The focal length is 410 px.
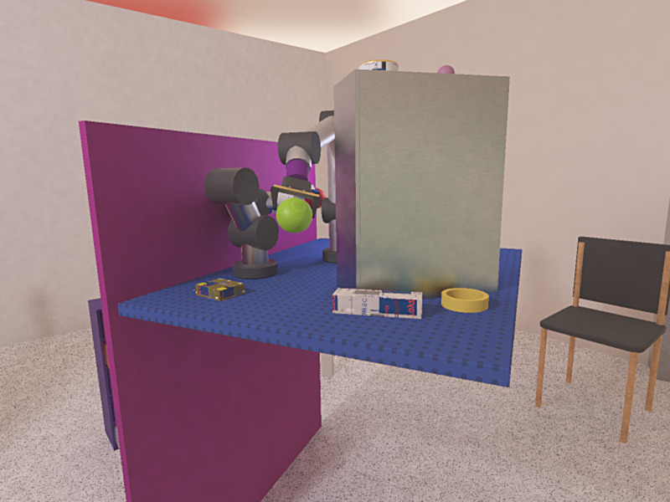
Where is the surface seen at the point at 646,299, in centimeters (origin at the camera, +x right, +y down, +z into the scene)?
(153.8, 24.2, 204.6)

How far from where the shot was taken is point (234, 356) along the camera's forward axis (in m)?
1.353

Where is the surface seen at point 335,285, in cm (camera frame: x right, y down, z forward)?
(0.1, 8.7, 104.0)

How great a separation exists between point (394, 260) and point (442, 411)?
1536 mm

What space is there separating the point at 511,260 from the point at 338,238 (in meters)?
0.626

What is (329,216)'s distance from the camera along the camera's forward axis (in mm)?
1288

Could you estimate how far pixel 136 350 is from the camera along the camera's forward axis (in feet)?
3.293

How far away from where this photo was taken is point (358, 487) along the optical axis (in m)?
1.617

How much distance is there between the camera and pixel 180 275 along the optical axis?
1119 mm

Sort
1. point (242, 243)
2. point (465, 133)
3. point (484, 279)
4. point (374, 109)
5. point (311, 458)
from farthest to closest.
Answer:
1. point (311, 458)
2. point (242, 243)
3. point (484, 279)
4. point (465, 133)
5. point (374, 109)

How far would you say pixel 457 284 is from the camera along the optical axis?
36.72 inches

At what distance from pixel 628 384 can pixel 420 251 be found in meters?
1.541

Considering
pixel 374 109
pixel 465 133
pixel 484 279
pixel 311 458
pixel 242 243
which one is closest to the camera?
pixel 374 109

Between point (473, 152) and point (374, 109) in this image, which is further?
point (473, 152)

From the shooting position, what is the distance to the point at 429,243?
2.942 ft

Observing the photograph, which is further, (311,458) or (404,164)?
(311,458)

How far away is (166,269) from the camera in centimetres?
107.3

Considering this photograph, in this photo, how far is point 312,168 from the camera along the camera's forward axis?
1.762 meters

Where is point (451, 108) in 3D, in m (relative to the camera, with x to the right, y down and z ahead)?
(0.241, -0.295, 0.855)

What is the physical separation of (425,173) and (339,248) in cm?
26.7

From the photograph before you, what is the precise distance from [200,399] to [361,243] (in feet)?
2.415

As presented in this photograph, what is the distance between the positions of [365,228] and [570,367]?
2.100 metres
